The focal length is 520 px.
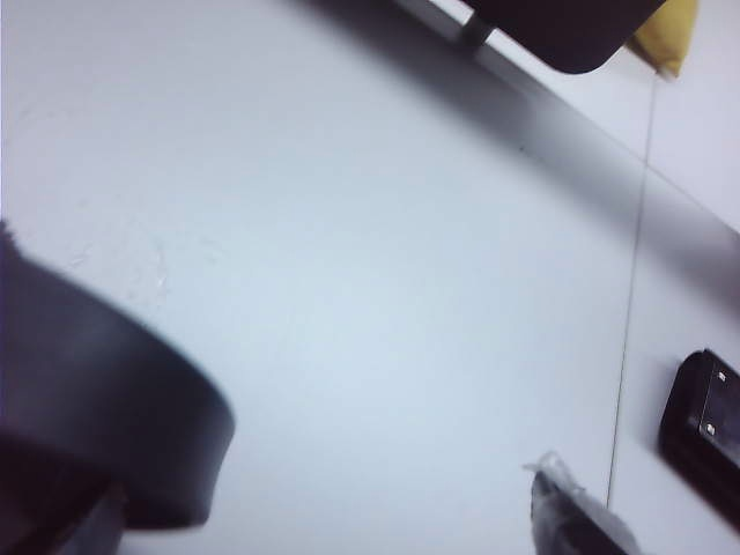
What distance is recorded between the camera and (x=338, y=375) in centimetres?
26.5

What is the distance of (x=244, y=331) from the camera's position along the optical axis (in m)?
0.256

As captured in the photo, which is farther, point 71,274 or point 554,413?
point 554,413

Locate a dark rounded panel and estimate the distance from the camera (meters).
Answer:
(567,26), 0.429 meters

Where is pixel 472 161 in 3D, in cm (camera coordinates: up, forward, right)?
(8.6, 39.4, 7.2)

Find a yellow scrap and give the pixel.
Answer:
[667, 32]

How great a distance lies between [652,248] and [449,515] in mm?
302

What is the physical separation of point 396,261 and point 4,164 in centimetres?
20.3

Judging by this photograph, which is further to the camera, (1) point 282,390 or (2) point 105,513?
(1) point 282,390

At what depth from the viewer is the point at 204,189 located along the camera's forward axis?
0.285 metres

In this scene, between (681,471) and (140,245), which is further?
(681,471)

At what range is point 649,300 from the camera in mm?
404

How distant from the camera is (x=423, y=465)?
26.1cm

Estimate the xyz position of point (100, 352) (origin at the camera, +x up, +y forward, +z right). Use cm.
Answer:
(-1.3, 9.3, -4.8)

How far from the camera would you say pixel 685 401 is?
34.1 cm

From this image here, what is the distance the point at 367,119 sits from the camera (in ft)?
1.204

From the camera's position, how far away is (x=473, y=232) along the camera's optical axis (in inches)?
14.09

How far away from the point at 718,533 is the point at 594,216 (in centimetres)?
23.3

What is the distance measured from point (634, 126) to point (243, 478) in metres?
0.496
